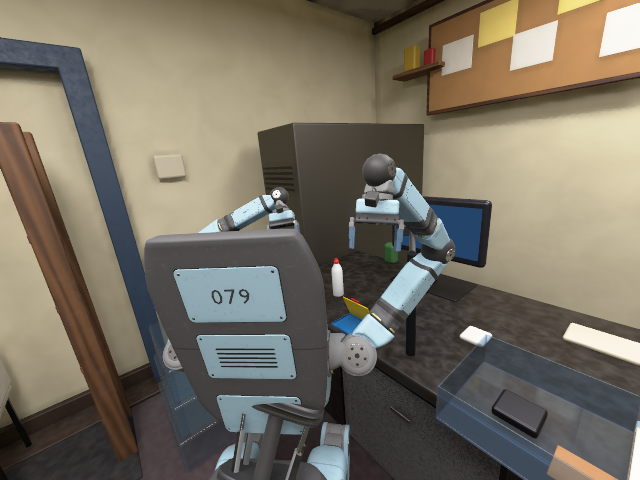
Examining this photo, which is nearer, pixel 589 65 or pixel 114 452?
pixel 114 452

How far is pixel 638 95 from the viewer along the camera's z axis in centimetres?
178.6

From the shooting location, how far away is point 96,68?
1728 mm

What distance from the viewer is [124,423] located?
62.03 inches

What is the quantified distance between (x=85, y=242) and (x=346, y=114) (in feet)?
8.681

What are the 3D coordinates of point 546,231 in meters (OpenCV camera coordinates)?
(1.922, -0.072, 2.334)

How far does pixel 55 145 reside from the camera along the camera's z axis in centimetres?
167.4

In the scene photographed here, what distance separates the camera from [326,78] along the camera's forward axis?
2.820 m

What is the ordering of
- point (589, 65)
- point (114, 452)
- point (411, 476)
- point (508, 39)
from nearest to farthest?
point (411, 476) → point (114, 452) → point (589, 65) → point (508, 39)

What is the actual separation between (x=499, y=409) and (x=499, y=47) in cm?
254.2

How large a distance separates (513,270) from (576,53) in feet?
5.636

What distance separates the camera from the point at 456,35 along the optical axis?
2.345m

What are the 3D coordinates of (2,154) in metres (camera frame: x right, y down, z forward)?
(-1.284, -0.346, 1.112)

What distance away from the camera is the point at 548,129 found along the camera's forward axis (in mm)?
2166

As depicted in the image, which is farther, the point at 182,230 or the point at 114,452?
the point at 182,230

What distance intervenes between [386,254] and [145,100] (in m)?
2.038

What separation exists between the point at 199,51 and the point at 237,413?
2.393 metres

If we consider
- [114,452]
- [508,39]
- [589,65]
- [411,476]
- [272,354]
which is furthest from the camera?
[508,39]

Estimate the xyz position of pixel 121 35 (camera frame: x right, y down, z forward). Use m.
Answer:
(-1.280, -1.319, 1.774)

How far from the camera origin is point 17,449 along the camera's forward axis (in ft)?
5.607

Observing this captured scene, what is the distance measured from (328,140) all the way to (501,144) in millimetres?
1595

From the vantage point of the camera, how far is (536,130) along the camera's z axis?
2.224 metres

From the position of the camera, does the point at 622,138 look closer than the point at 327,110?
Yes
